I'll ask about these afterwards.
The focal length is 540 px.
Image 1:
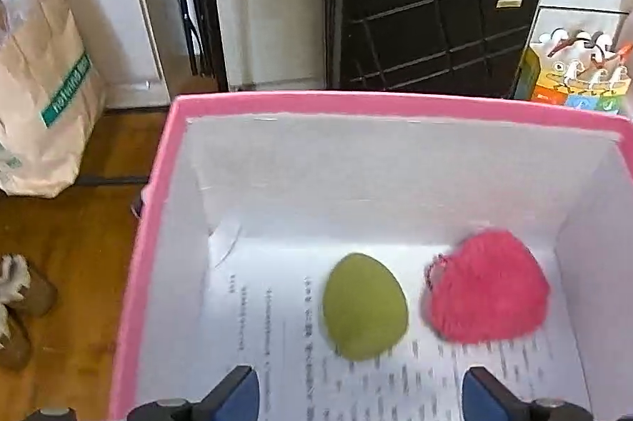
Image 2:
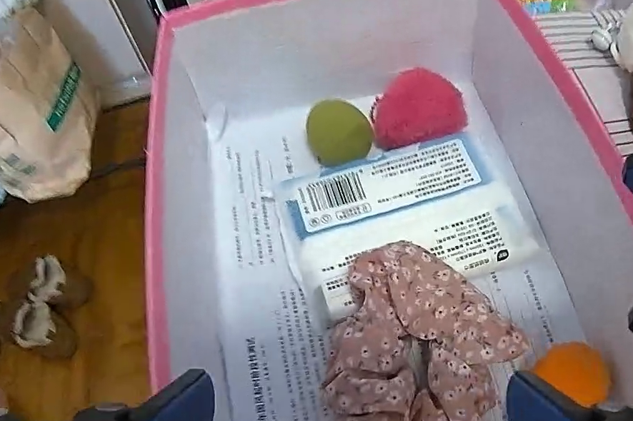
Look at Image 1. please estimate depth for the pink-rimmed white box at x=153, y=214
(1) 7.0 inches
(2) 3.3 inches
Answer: 1
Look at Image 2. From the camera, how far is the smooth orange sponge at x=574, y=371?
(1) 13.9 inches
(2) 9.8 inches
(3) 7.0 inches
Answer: 2
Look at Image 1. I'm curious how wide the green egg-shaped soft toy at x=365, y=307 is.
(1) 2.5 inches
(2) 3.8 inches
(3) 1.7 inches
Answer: 3
